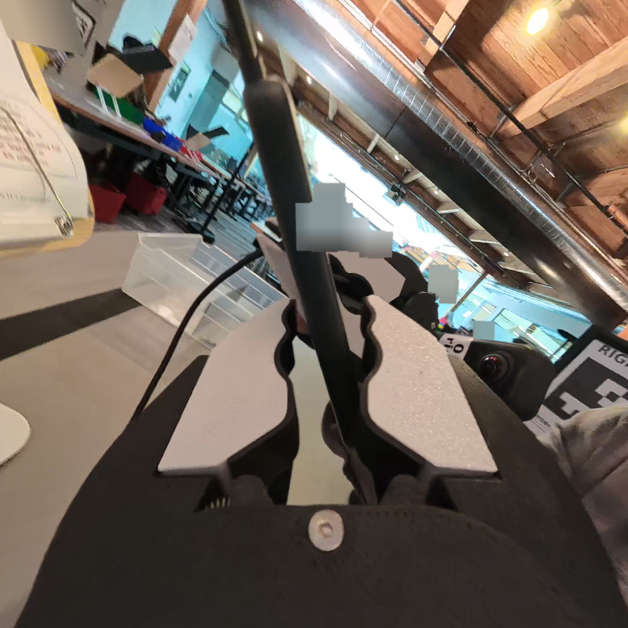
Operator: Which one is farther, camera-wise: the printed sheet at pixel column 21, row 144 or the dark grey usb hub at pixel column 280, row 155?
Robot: the printed sheet
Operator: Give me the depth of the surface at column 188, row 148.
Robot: 331.0 cm
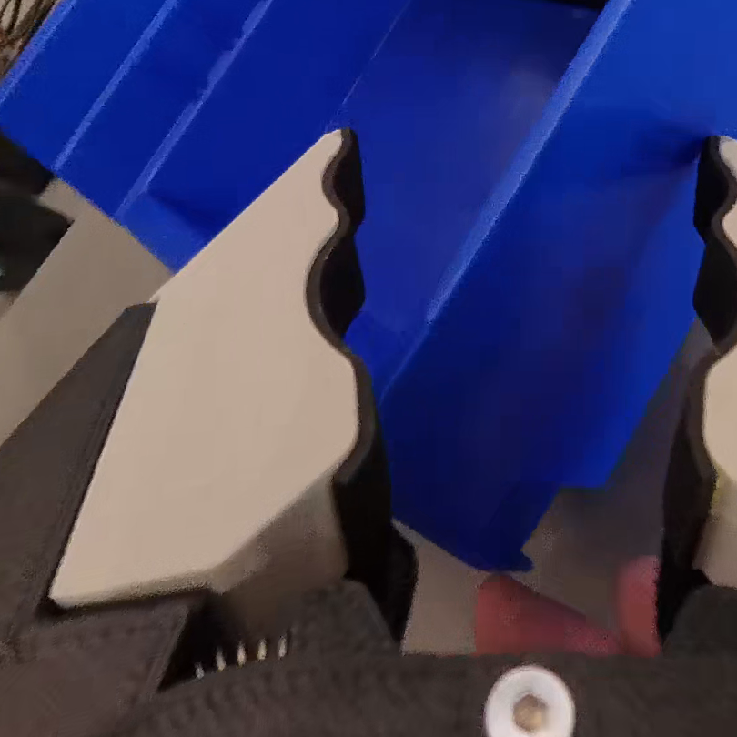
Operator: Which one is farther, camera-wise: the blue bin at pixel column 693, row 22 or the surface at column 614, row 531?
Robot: the surface at column 614, row 531
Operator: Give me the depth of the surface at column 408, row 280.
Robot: 24.7 cm
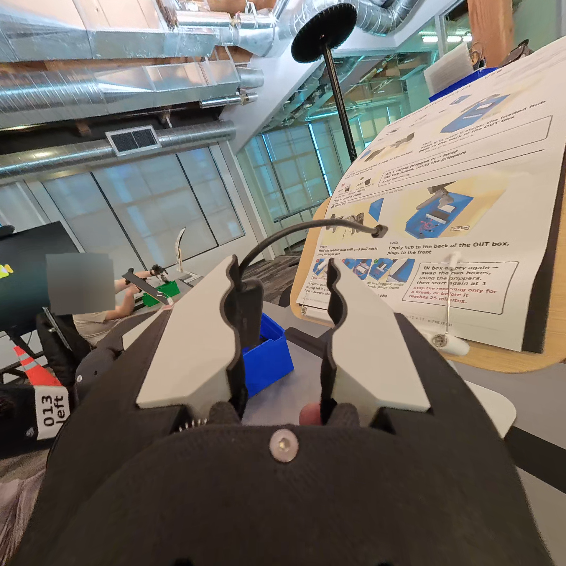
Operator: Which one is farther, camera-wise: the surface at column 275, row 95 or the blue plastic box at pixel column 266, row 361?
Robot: the surface at column 275, row 95
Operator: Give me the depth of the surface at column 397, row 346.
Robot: 7.8 cm
